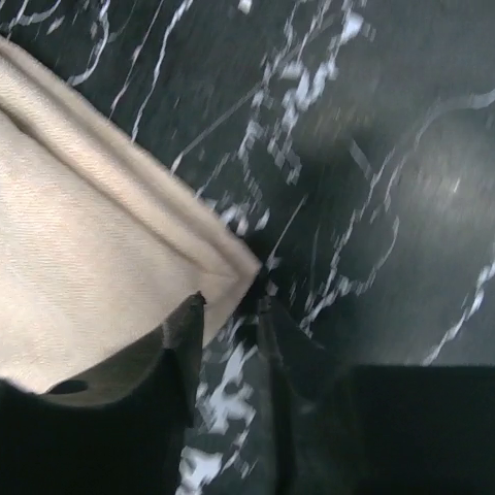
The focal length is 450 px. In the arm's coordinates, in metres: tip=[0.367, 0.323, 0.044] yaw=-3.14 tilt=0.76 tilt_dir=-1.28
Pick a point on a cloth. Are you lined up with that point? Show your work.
Cloth: pixel (14, 242)
Going straight down, the gripper lands at: (245, 289)
Error right in the image ≈ -0.095 m
Error up in the image ≈ 0.016 m
Image right, in the arm's axes = (cos(yaw), sin(yaw)) = (cos(-3.14), sin(-3.14)) = (-1.000, -0.002)
Image up, in the arm's axes = (-sin(yaw), cos(yaw)) = (0.002, -1.000)
Move = error right · image right + error up · image up = -0.095 · (-1.000, -0.002) + 0.016 · (0.002, -1.000) = (0.095, -0.016) m
Goal = tip + move = (0.367, 0.323) + (0.095, -0.016) = (0.462, 0.307) m
Length of the move = √(0.095² + (-0.016)²) = 0.096 m
Lined up (within 0.02 m)? 0.096 ≥ 0.02, so no
